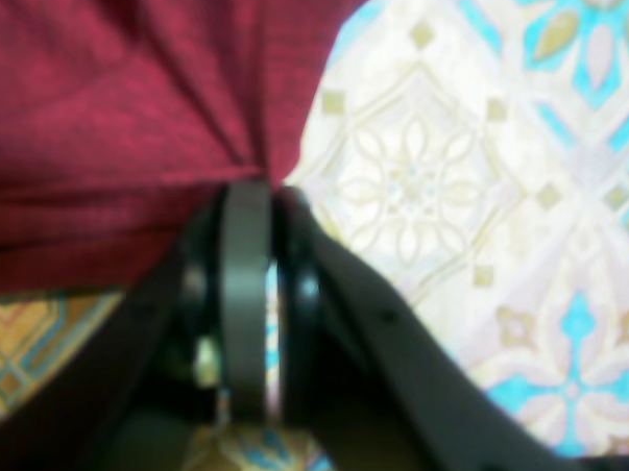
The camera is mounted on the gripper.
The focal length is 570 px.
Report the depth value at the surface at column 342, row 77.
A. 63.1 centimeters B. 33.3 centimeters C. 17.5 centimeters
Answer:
C.
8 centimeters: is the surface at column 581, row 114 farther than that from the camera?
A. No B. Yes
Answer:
B.
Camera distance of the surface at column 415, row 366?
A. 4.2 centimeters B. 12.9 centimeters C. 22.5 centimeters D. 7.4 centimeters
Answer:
D.
